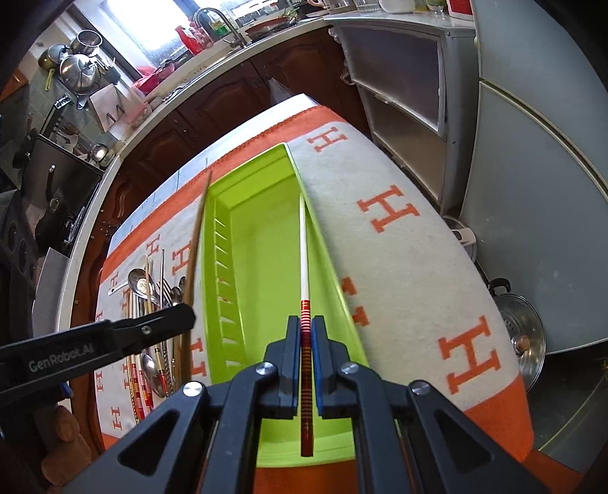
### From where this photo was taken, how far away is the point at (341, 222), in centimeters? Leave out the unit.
22.2

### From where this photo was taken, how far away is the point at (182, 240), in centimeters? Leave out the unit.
32.2

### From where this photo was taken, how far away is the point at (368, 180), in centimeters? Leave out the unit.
23.2

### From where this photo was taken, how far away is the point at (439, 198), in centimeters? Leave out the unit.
71.1

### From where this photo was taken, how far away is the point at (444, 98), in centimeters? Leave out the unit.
37.8

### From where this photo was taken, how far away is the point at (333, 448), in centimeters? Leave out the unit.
12.0

